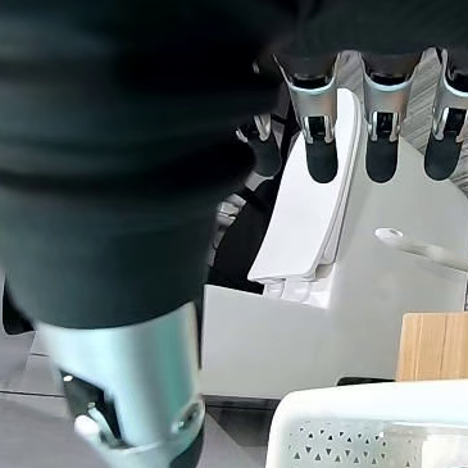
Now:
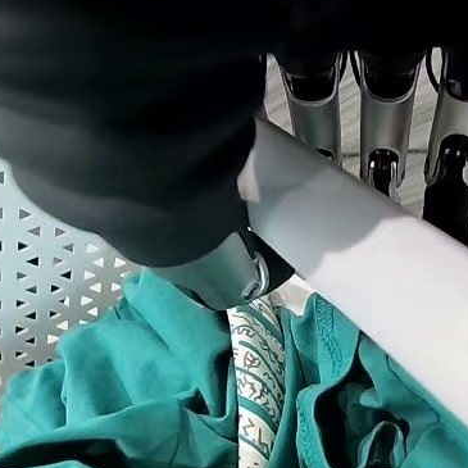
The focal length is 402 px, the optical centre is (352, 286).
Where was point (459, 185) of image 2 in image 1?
moved
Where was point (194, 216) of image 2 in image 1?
on the gripper
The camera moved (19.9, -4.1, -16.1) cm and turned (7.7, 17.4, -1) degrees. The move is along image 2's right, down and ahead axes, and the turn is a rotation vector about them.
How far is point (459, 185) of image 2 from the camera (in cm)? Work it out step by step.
Match in image 1: it moved, so can't triangulate
Estimated depth ≈ 11.6 cm
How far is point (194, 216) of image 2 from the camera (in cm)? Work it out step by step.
Match in image 1: it moves with the camera, so can't triangulate
Estimated depth ≈ 6.3 cm
